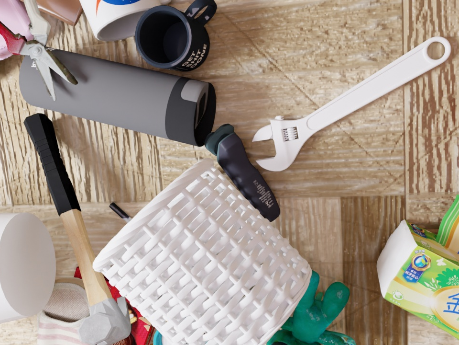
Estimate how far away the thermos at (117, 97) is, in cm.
57.5
